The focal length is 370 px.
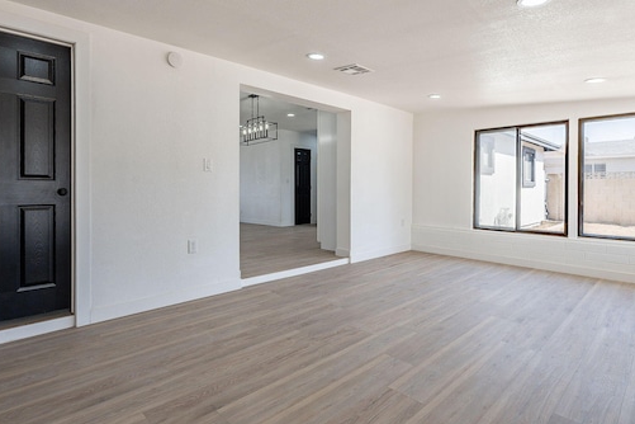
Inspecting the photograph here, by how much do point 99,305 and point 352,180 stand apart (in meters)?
3.48

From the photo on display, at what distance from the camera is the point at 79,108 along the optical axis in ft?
9.48

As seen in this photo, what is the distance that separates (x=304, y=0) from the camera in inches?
95.9

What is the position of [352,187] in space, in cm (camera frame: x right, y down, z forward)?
(52, -37, 539)

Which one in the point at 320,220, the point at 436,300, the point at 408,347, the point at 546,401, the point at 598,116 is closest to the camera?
the point at 546,401

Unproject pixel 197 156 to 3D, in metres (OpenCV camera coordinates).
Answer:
(-1.19, -0.55, 3.63)

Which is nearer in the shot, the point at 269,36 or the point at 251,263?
the point at 269,36

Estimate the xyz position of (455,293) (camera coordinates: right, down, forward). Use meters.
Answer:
(1.48, 0.87, 4.01)

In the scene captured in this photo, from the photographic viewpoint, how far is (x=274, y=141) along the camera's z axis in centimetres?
1020

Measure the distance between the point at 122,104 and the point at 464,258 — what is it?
5.18 m

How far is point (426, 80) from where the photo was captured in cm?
430

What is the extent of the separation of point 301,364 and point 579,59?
365cm

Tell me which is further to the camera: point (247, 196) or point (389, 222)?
point (247, 196)

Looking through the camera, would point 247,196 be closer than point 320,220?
No

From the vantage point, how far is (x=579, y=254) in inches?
197

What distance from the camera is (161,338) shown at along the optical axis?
281 cm

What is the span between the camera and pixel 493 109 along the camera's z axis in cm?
570

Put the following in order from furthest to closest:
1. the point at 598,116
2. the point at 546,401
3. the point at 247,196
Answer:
the point at 247,196
the point at 598,116
the point at 546,401

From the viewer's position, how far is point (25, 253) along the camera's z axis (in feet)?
9.15

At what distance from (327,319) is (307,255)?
8.31 ft

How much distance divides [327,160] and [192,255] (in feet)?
10.8

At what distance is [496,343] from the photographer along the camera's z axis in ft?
9.18

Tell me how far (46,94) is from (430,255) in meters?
5.41
